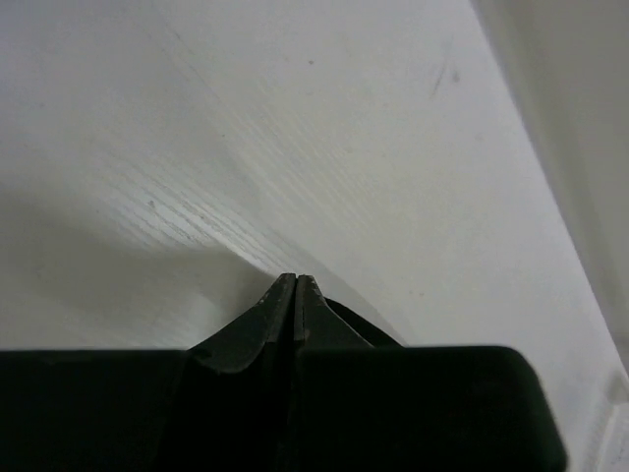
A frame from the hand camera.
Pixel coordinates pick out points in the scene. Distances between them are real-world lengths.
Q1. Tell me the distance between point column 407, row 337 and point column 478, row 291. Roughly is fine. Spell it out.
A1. nine centimetres

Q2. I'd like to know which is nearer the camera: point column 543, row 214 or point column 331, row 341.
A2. point column 331, row 341

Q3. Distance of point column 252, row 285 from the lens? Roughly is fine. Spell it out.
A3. eighteen centimetres

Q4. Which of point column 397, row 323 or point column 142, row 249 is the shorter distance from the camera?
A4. point column 142, row 249

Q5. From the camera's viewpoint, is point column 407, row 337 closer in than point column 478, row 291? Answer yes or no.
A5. yes

